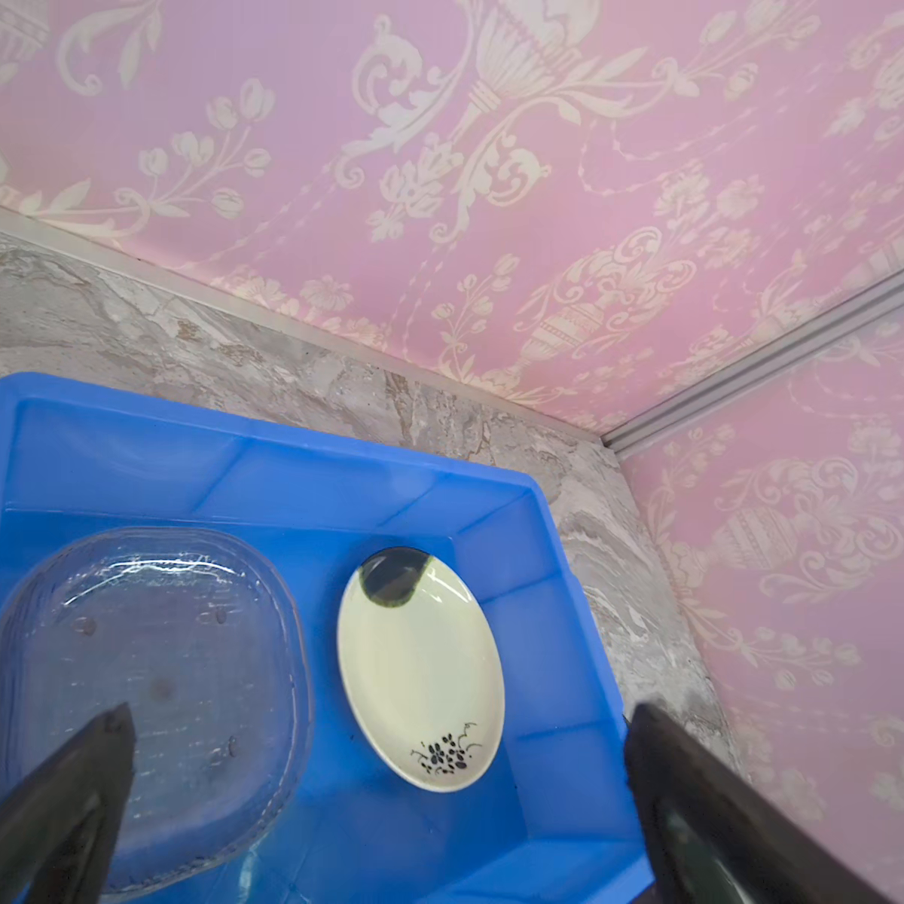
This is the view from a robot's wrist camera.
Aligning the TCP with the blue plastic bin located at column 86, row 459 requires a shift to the left.
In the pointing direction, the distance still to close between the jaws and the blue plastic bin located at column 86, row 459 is 144 mm.
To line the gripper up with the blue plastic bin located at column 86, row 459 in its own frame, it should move 135 mm left and 24 mm down.
